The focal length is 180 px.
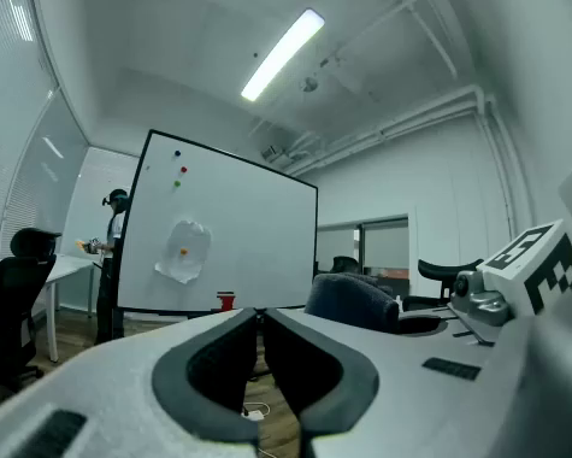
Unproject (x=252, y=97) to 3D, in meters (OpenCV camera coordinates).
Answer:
(-0.345, -1.517, 1.772)

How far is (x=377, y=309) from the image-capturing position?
11.4cm

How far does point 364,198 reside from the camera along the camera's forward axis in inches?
103.56

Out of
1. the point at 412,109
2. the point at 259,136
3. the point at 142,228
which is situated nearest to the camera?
the point at 142,228

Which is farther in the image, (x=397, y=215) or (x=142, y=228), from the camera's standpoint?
(x=397, y=215)

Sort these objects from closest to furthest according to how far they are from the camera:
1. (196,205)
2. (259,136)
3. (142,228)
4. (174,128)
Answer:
1. (142,228)
2. (196,205)
3. (174,128)
4. (259,136)

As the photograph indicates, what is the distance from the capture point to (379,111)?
253.5 centimetres

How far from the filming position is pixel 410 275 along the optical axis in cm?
200.4

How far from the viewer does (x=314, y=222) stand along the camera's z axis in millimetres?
1381

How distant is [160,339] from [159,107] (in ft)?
11.48

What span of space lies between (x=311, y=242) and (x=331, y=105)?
8.795 feet

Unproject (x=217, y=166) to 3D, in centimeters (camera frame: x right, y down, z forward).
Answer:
(-37.8, -35.0, 93.1)

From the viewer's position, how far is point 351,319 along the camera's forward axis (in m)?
0.13

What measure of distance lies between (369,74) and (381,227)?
212.3 centimetres

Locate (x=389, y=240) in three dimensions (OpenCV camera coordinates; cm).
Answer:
(142.8, 16.1, 238.9)

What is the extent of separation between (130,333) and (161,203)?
6.461ft

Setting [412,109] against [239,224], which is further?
[412,109]

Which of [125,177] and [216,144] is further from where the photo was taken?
[216,144]

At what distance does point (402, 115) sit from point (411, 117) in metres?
0.10

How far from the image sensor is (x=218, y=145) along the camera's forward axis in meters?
2.82

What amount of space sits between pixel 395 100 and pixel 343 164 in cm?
130.8

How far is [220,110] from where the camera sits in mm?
2807

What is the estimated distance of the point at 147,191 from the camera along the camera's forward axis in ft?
2.29
